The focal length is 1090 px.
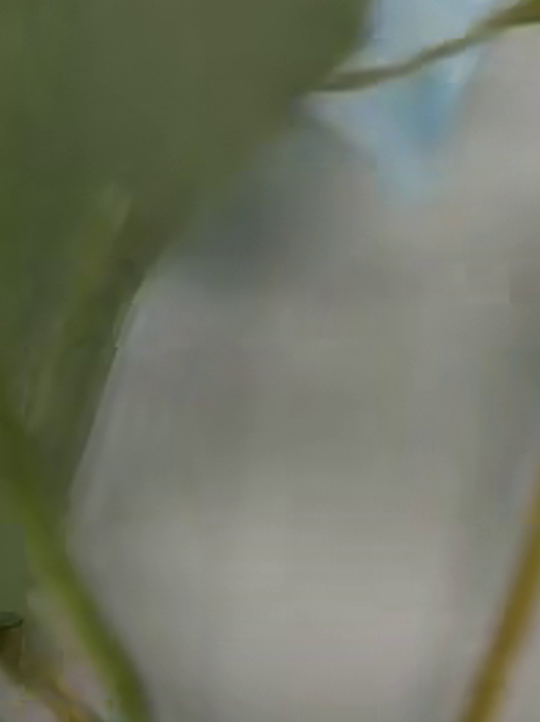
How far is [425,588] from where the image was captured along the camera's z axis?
131 millimetres

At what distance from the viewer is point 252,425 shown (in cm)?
12.9

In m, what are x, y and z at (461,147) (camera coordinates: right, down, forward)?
(0.023, -0.026, 0.129)

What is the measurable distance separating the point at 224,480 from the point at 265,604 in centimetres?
1.5

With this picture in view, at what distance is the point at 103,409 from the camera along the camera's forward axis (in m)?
0.128

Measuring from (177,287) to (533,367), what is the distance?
0.044 m

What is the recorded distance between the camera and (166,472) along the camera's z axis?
0.129 m

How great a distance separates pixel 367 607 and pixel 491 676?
0.66 inches

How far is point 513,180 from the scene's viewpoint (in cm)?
13.0

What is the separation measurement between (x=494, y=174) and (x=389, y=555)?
0.153 feet

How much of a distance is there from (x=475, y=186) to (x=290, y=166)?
0.023 m

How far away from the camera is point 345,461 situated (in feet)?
0.426

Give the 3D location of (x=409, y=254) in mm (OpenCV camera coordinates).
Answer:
(17, -13, 129)

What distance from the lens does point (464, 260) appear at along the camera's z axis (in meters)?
0.130

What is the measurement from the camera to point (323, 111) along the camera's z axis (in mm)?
128

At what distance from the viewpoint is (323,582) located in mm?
130

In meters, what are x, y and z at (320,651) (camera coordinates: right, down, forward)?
(0.006, 0.033, 0.131)

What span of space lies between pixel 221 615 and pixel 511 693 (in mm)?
35
